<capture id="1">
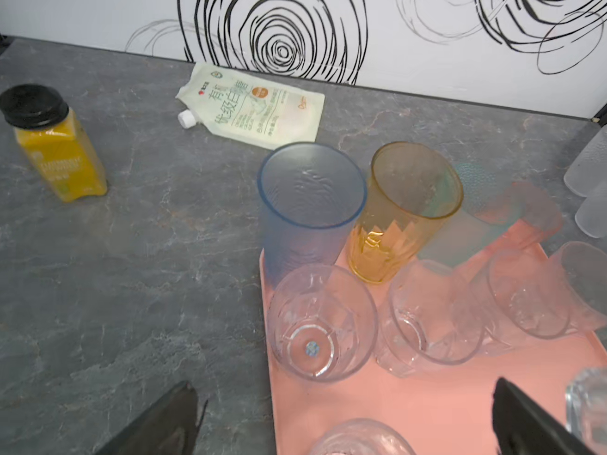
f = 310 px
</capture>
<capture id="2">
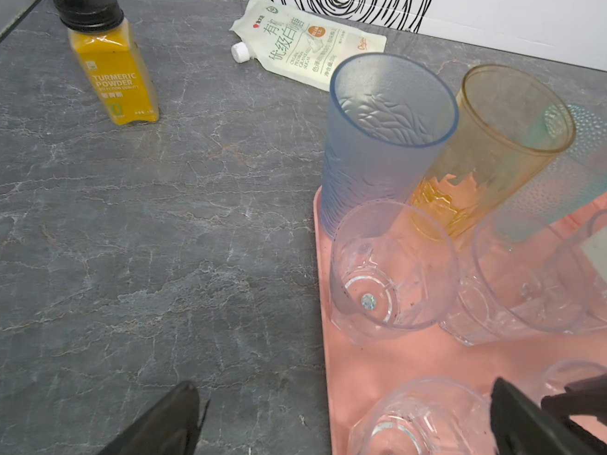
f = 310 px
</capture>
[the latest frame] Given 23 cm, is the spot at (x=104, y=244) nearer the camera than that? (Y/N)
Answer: N
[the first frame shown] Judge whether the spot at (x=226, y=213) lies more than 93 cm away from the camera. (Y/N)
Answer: N
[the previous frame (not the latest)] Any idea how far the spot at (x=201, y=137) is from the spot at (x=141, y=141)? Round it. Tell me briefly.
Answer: I get 7 cm.
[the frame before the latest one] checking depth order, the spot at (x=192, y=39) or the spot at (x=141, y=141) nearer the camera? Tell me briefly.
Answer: The spot at (x=141, y=141) is nearer.
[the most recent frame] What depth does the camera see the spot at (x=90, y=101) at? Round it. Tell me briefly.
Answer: Close to 36 cm.
